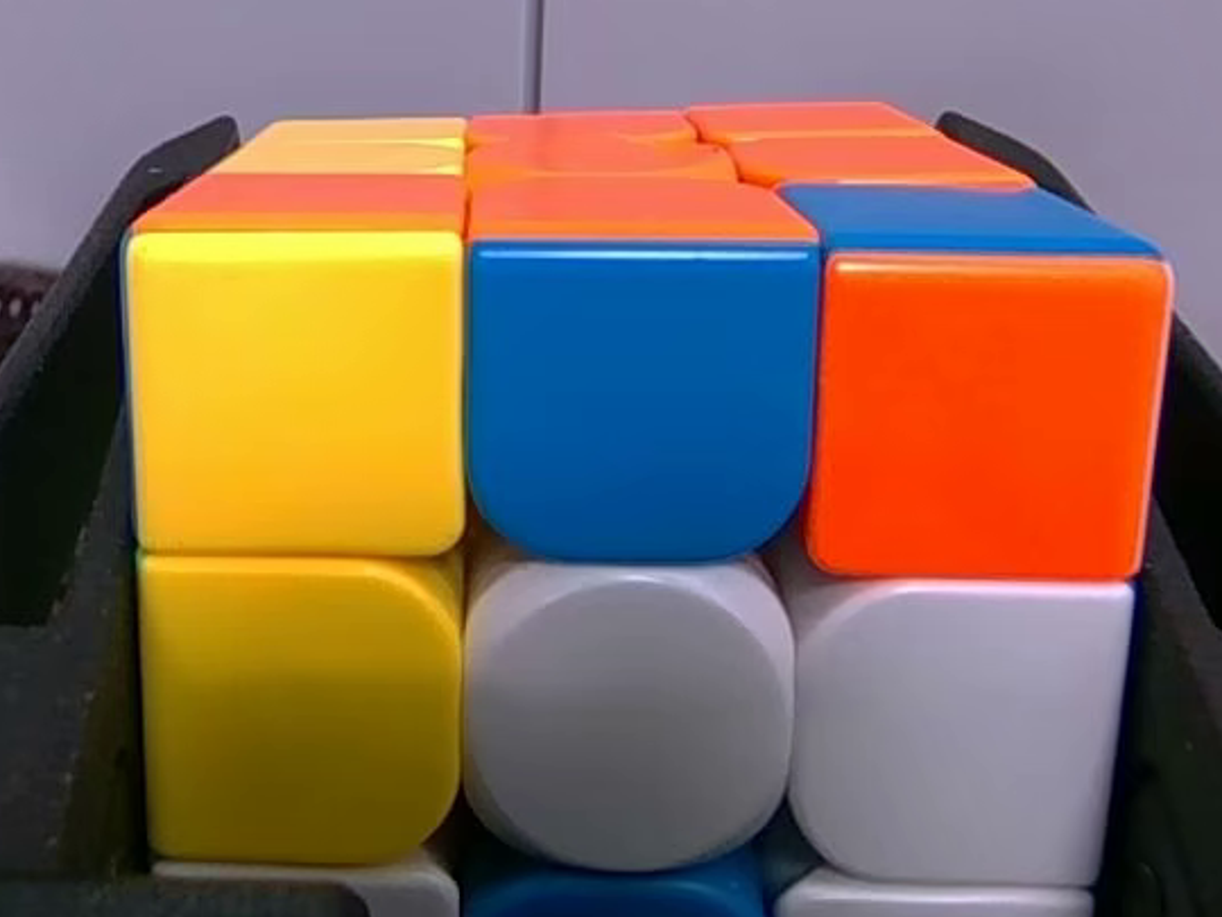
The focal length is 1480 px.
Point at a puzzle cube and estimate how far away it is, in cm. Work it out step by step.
Location: (994, 322)
Endpoints: (820, 382), (1159, 382)
Apparent size = 1159 - 820 = 339 px
True size ≈ 1.9 cm
Distance = focal length × true size / apparent size = 1480 × 1.9 / 339 = 8.3 cm
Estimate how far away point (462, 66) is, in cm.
32.0
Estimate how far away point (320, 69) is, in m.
0.343
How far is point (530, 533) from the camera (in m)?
0.085
